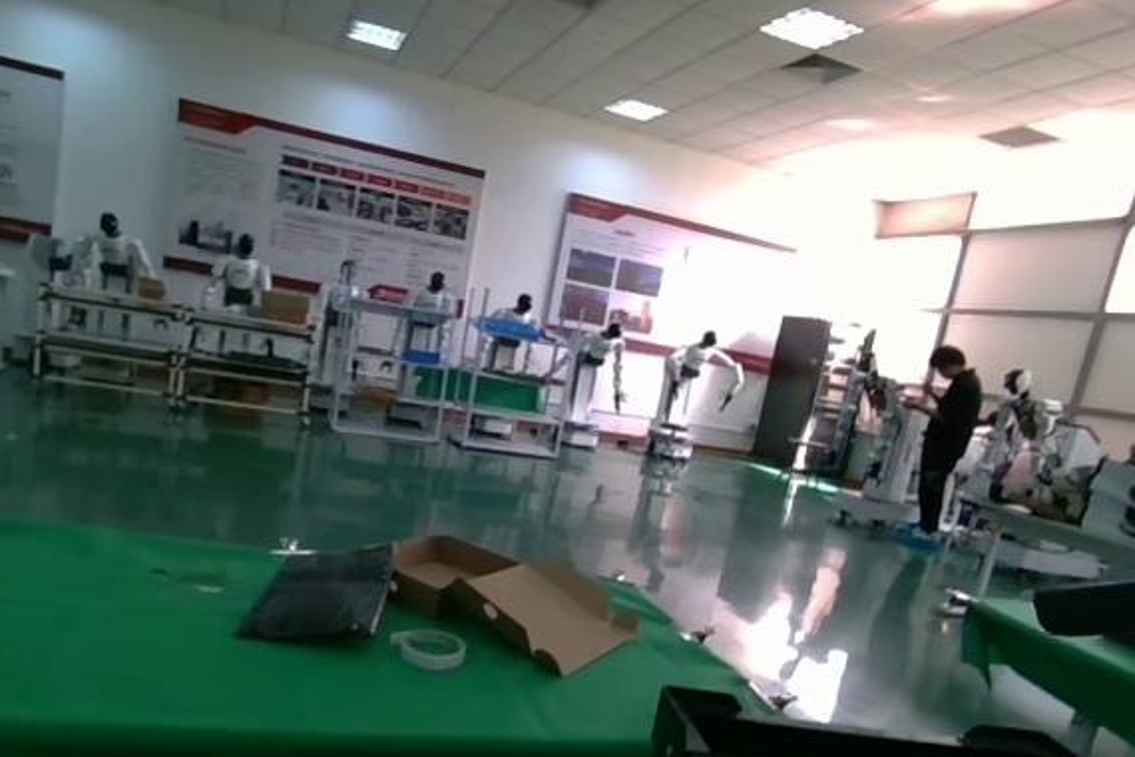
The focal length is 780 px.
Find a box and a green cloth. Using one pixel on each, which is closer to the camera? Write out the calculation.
Box: at (283, 307), depth ≈ 699.8 cm
Green cloth: at (56, 710), depth ≈ 74.9 cm
Compare the depths: 74.9 < 699.8
Closer: green cloth
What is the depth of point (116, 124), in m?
7.059
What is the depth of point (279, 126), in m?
7.441
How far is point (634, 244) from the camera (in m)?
8.394
